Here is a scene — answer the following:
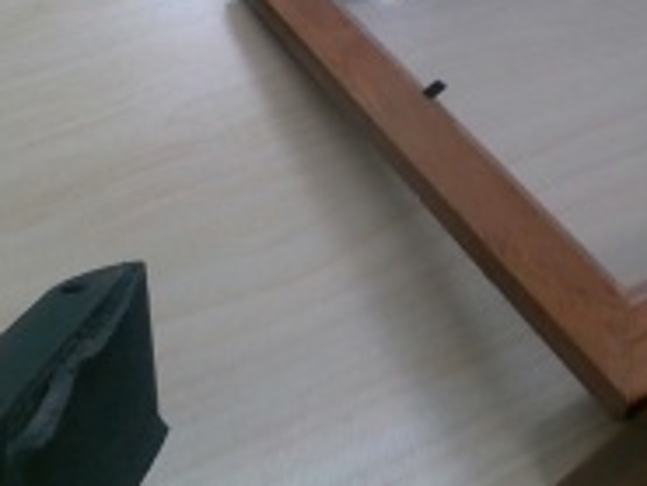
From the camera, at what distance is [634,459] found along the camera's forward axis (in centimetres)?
14.3

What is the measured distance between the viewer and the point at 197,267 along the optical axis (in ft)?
0.66

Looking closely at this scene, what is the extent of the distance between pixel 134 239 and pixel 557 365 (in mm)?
117

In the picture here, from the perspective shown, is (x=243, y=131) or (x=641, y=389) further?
(x=243, y=131)

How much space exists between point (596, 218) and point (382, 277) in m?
0.07

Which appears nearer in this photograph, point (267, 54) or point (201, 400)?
point (201, 400)

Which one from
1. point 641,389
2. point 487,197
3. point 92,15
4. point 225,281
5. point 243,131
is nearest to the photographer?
point 641,389

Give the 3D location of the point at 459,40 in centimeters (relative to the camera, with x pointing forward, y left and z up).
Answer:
(26.5, -4.8, 7.1)

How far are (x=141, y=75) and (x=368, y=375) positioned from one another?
4.73 inches

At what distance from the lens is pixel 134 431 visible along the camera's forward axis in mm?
85

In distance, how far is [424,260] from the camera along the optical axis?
0.21 meters

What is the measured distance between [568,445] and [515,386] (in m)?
0.02

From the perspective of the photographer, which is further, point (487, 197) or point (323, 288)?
point (323, 288)

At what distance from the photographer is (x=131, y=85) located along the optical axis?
9.32 inches

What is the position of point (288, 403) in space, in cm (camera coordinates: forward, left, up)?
(18.3, 0.8, -3.9)

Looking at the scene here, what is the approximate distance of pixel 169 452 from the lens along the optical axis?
17.4cm

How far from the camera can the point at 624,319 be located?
0.508 feet

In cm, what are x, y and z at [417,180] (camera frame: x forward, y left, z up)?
(18.6, -2.3, 1.5)

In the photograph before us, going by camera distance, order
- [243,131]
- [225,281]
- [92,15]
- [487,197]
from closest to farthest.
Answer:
1. [487,197]
2. [225,281]
3. [243,131]
4. [92,15]

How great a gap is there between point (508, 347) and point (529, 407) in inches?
0.66

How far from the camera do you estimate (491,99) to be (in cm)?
25.0

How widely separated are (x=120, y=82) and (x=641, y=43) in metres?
0.18

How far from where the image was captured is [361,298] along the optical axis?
202mm
